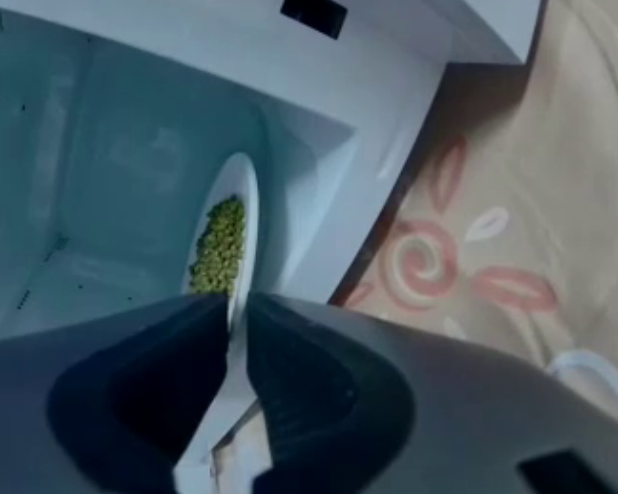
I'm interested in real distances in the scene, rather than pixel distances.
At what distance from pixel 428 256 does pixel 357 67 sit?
8.2cm

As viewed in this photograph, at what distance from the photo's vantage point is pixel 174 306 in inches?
3.60

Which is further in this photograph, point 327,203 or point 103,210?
point 103,210

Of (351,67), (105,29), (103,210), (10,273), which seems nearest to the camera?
(105,29)

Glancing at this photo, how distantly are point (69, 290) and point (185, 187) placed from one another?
0.640ft

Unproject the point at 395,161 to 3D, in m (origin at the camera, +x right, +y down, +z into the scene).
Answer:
(0.036, -0.033, 0.115)

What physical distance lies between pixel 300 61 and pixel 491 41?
66 mm

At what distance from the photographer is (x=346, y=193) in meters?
0.12

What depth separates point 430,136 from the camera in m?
0.13

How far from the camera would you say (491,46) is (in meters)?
0.08

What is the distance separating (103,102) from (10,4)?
0.810ft

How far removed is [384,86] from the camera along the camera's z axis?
0.310 ft

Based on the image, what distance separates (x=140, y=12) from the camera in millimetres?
51

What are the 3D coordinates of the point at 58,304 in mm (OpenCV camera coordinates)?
(-273, 86, 260)

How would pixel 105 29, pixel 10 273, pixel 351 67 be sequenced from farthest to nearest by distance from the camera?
pixel 10 273
pixel 351 67
pixel 105 29

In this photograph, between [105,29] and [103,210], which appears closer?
[105,29]

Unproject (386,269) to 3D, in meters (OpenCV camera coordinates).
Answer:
(0.037, 0.012, 0.146)

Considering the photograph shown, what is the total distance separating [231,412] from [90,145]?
0.971 ft

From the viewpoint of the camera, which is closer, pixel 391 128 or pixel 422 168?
pixel 391 128

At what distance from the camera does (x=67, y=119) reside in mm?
210

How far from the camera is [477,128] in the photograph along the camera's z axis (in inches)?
4.22

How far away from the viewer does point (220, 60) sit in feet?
0.23

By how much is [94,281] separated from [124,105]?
9.01 inches
